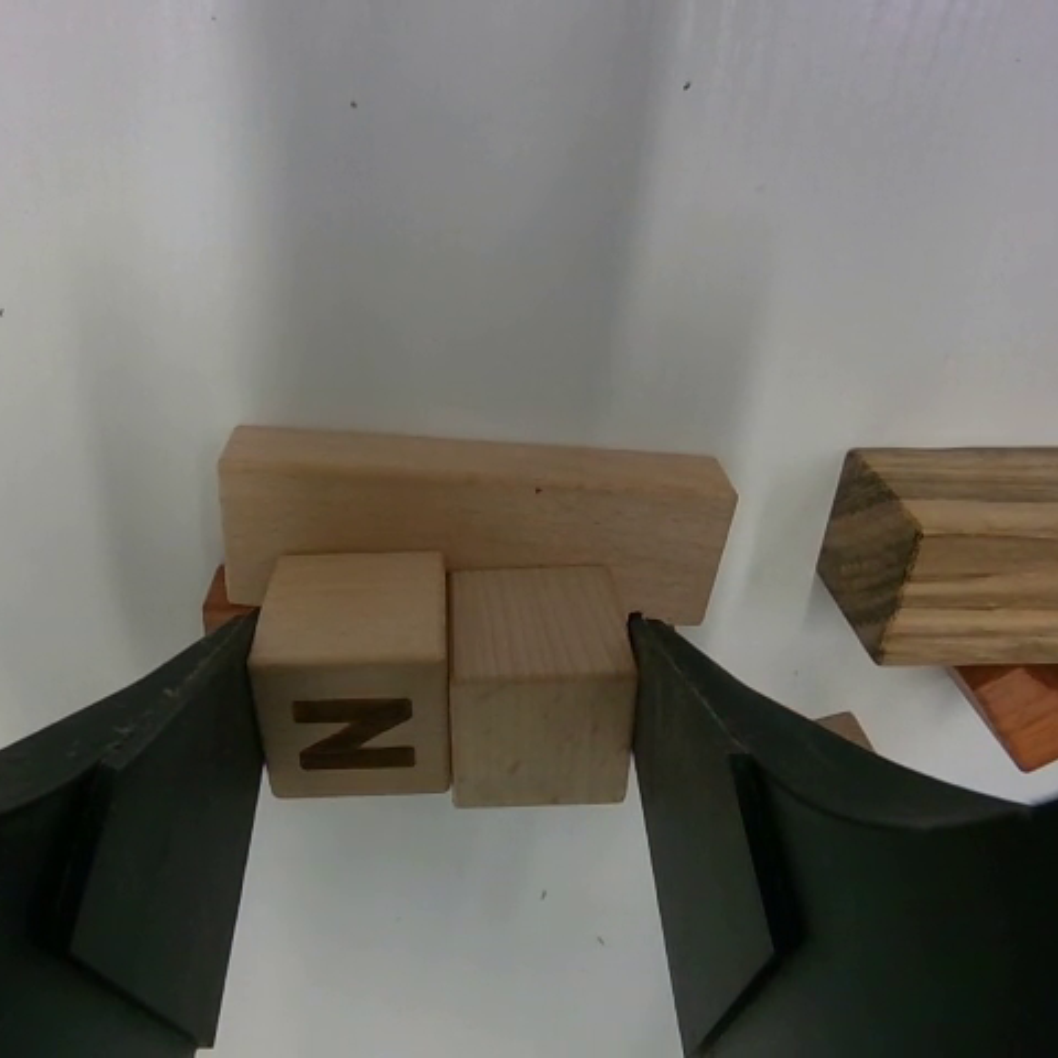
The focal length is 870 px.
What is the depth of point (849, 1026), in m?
0.066
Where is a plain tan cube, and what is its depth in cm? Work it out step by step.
Position in the image: (541, 655)
Edge pixels: (539, 570), (546, 804)
Span in pixels = √((546 - 539)² + (804 - 570)²) = 234 px
Physical span ≈ 3.9 cm
Depth = focal length · physical span / span in pixels = 870 · 3.9 / 234 = 14.5 cm
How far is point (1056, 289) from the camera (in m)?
0.147
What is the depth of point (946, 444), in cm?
16.2
